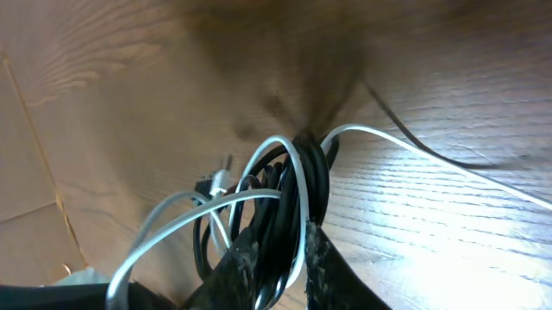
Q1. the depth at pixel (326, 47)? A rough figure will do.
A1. 170 mm

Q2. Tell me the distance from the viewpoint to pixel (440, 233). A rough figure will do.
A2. 160 mm

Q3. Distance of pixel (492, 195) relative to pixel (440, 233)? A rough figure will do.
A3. 36 mm

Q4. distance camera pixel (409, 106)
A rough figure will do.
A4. 151 mm

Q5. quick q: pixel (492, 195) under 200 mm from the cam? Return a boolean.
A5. true

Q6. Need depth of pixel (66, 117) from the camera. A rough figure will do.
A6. 519 mm

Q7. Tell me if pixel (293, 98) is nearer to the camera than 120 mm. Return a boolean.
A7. false

